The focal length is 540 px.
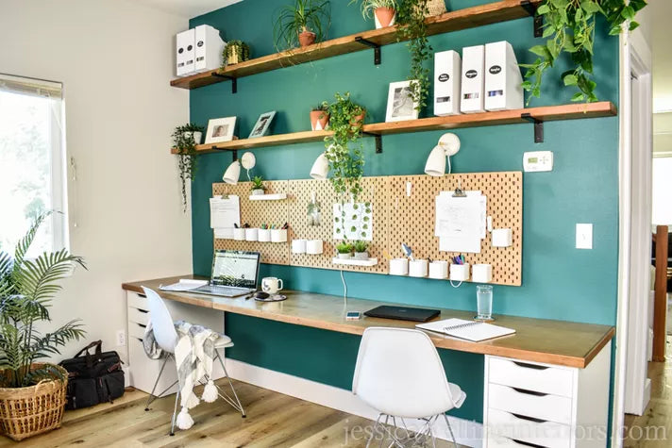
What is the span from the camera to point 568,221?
2.52 meters

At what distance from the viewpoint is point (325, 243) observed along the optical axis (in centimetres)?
331

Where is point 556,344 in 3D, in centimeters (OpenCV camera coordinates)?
(84, 46, 207)

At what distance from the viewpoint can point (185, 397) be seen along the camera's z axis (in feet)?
9.51

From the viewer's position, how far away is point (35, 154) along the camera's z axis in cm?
333

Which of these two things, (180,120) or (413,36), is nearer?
(413,36)

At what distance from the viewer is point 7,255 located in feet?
9.82

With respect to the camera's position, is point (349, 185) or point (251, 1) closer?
point (349, 185)

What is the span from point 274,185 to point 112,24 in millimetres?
1551

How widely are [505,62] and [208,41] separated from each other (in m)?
2.16

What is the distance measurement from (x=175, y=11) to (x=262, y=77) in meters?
0.94

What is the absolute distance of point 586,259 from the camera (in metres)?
2.48

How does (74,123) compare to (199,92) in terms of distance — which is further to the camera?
(199,92)

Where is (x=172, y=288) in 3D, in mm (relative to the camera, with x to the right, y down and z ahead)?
(-1043, 409, 3457)

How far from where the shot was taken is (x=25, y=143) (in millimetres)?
3281

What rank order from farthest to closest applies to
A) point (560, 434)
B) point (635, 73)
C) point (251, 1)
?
point (251, 1), point (635, 73), point (560, 434)

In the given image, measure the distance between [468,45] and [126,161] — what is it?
2.40 m

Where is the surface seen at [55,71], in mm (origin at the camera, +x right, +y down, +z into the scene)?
(-1747, -951, 3375)

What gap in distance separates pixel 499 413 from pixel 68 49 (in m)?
3.25

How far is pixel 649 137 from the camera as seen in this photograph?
3.28m

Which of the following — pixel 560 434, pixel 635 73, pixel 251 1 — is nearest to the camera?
pixel 560 434

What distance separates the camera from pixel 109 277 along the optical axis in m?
3.68

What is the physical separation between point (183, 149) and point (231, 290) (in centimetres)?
119
